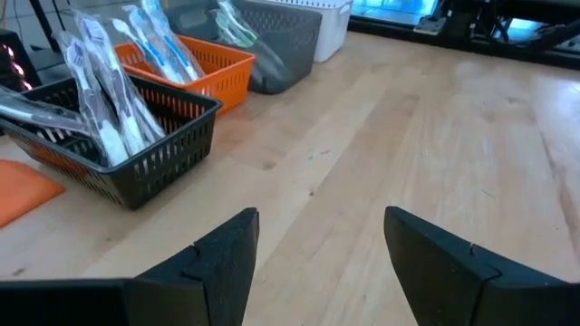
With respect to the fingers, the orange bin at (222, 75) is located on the left.
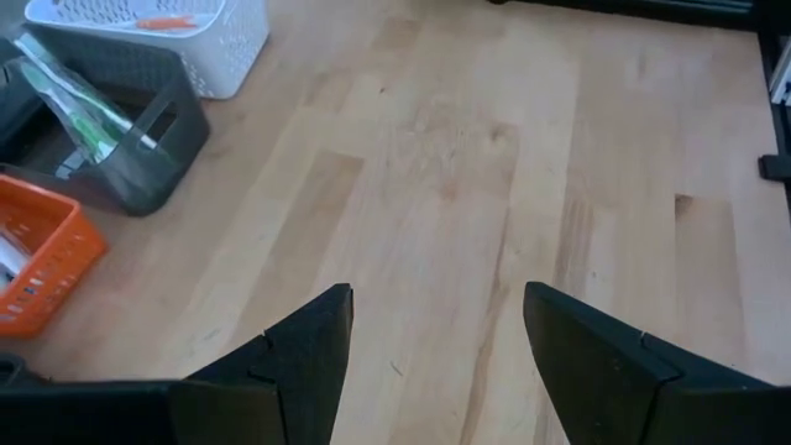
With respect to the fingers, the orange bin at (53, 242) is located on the left.
